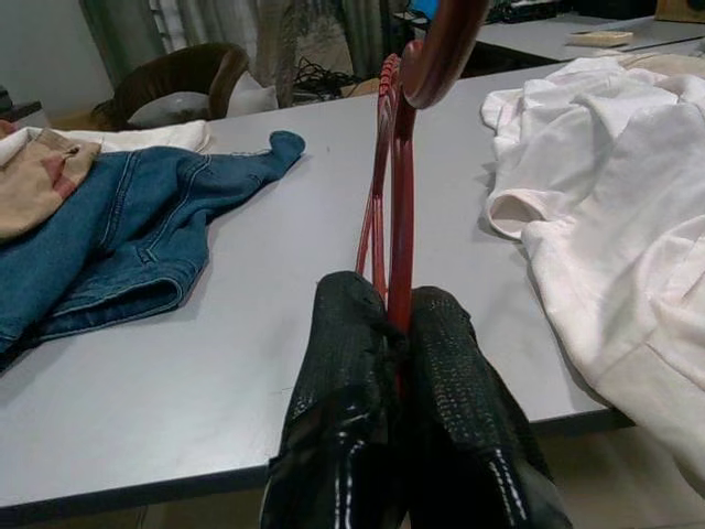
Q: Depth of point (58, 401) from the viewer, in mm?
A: 248 mm
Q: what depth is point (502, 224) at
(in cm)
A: 33.4 cm
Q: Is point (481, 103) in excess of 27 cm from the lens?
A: yes
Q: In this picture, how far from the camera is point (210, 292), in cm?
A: 32.2 cm
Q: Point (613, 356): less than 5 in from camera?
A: no
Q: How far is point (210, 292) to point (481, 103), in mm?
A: 493 mm
